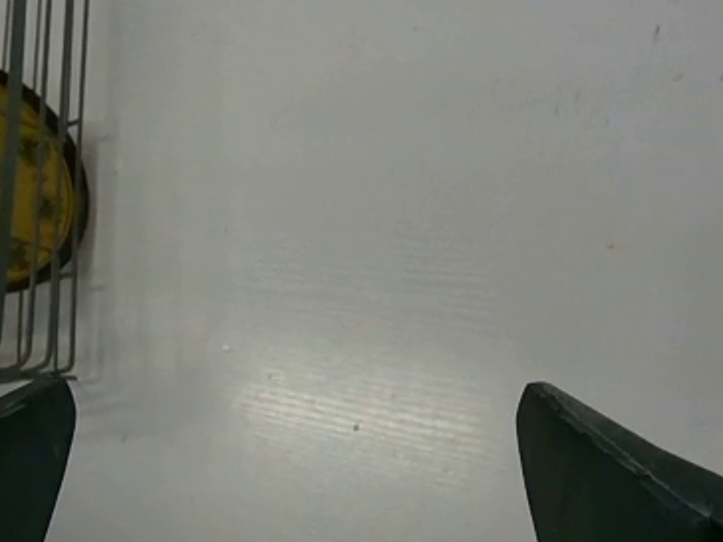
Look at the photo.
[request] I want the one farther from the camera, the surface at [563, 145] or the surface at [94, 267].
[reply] the surface at [94, 267]
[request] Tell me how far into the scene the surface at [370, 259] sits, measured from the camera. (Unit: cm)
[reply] 43.9 centimeters
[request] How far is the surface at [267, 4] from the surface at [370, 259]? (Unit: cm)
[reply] 19.8 centimeters
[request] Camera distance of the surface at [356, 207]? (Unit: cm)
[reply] 45.2 centimeters
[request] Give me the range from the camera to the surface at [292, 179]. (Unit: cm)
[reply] 47.0 centimeters
